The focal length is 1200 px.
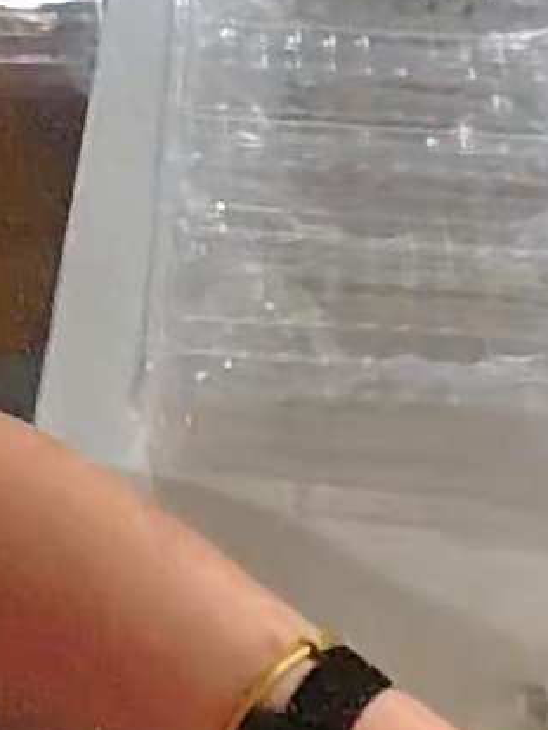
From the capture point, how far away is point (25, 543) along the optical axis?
39.2 cm

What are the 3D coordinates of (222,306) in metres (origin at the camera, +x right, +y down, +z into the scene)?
(-0.019, -0.022, 0.448)

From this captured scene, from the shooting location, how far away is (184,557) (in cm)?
39.9

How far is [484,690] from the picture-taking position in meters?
0.48

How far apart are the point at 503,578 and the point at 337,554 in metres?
0.07

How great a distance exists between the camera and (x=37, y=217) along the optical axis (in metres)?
1.02

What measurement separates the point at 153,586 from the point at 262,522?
116mm

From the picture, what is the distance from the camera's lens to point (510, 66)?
0.54 m

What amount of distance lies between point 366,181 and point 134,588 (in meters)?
0.20

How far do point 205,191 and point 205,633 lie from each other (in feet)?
0.59

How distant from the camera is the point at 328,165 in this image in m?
0.48

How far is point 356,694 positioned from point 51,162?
66.8 centimetres

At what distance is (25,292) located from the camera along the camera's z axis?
108.0cm

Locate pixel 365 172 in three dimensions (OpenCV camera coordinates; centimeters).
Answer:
(3.6, -7.8, 49.1)

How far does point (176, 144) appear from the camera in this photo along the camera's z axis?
0.48 m

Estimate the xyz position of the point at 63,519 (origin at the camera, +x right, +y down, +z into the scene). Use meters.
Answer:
(-0.070, 0.051, 0.397)

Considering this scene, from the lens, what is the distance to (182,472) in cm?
50.1
